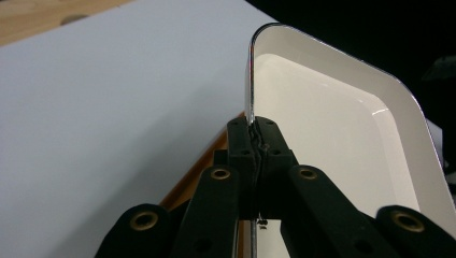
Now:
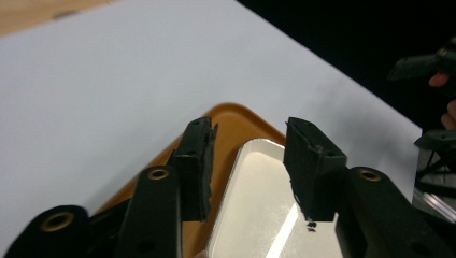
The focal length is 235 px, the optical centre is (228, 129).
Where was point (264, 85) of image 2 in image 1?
hidden
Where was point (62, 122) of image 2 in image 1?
[82, 135]
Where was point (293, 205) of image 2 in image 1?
hidden
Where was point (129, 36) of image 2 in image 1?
[143, 40]
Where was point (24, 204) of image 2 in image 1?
[49, 230]
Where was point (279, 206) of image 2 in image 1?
hidden
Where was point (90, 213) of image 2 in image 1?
hidden
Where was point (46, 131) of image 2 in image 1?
[66, 147]
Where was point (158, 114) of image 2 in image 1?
[182, 123]
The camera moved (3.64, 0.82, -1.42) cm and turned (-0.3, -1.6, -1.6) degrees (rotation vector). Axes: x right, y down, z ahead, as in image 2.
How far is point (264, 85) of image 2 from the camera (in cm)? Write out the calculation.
In image 1: hidden, so can't triangulate
Depth by eye ~ 33.7 cm
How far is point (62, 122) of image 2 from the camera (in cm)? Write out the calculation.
In image 1: (82, 135)
Lens distortion: small
Without the rotation = (82, 135) rotated by (0.3, 1.6, 1.6) degrees = (91, 130)
Parallax in x = 91 - 62 = 29 px
Pixels from centre = 91 - 228 = -137 px
Depth = (focal length * move right - pixels from centre * move ahead) / parallax = (235 * 3.64 - (-137) * (-1.42)) / 29 = (855.4 - 194.54) / 29 = 660.86 / 29 = 22.8 cm
